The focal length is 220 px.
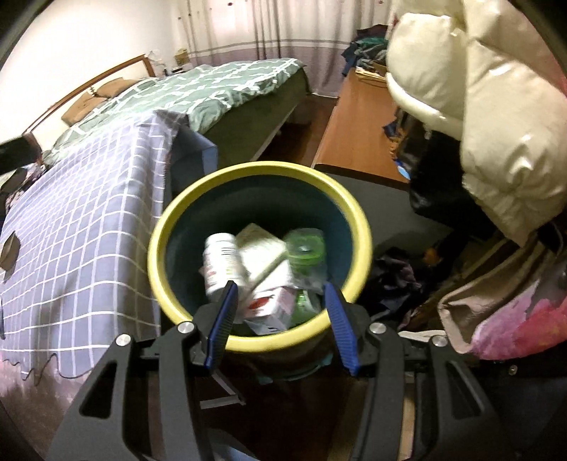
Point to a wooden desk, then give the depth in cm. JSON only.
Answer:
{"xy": [357, 131], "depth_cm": 59.4}

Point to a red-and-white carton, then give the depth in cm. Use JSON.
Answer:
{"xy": [269, 304], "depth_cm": 26.2}

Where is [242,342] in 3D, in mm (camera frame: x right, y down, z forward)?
(-30, 84, 150)

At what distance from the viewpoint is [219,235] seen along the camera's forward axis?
0.283 m

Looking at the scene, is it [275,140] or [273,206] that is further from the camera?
[275,140]

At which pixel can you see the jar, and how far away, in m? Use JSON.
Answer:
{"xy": [307, 248], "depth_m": 0.289}

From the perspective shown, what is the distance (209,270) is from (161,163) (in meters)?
0.192

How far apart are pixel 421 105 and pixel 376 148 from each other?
0.400 metres

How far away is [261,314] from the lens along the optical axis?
255 millimetres

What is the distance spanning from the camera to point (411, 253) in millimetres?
580

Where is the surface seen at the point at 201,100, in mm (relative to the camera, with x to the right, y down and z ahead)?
(-358, -589, 796)

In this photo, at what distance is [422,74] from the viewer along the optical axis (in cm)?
13.8

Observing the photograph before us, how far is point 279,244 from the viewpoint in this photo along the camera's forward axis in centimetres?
32.6

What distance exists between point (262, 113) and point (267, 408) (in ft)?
4.636

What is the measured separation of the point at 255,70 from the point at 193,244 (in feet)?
5.078

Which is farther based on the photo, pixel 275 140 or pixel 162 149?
pixel 275 140

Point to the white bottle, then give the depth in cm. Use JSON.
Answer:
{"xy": [221, 261], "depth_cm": 25.5}

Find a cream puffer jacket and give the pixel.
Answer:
(496, 124)

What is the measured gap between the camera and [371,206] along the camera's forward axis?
52.0 centimetres

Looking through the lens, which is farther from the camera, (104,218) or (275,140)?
(275,140)

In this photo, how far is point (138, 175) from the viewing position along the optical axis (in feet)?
0.750

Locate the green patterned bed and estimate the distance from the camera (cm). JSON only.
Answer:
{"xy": [198, 88], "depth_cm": 106.6}

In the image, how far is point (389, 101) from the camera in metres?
0.812
